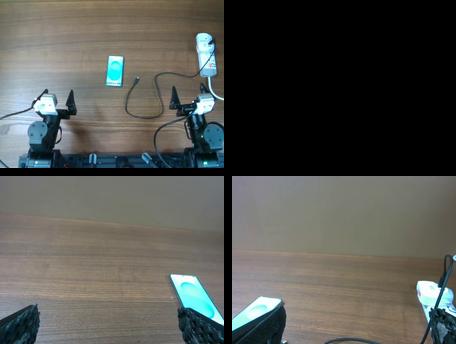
Operator: In gripper-forward terms, how far away is the white socket at (x=435, y=294) from the tips in centimetres?
Robot: 19.1
Operator: Identify whether the white socket at (x=435, y=294) is left or right of the gripper in the image.
Robot: right
